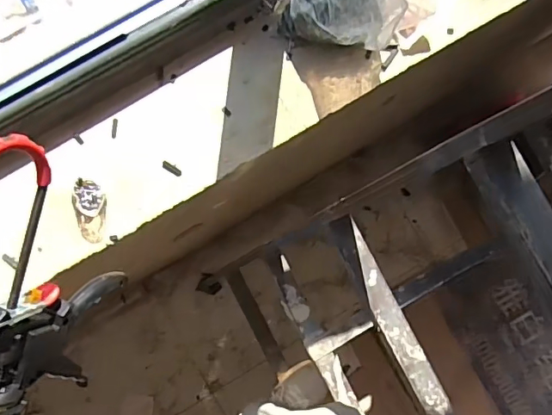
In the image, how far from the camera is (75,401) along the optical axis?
1487mm

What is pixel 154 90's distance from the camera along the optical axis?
82.2cm

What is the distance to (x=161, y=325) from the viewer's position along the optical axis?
1532mm

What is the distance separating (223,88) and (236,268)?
1.730 feet

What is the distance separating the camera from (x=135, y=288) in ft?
5.08

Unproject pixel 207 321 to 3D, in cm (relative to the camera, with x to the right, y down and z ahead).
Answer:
(-21.5, 35.8, 155.1)

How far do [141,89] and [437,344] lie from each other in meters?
1.18

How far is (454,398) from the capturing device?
151.8cm

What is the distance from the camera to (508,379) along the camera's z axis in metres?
1.57

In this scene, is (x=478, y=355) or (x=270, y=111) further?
(x=478, y=355)

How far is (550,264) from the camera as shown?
0.42 m

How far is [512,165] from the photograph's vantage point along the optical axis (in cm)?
43.8

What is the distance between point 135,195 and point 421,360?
49.6 cm

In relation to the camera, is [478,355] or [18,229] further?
[478,355]

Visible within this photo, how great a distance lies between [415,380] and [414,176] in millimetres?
957

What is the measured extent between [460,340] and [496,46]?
885 mm

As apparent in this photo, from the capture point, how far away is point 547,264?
0.42 metres

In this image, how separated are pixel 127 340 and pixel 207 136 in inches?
37.19

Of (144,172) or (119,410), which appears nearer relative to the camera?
(144,172)

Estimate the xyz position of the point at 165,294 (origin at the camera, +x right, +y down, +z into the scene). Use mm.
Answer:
(-349, 275, 1555)

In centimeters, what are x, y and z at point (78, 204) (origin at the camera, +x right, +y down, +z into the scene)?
(-31.2, -0.5, 77.8)
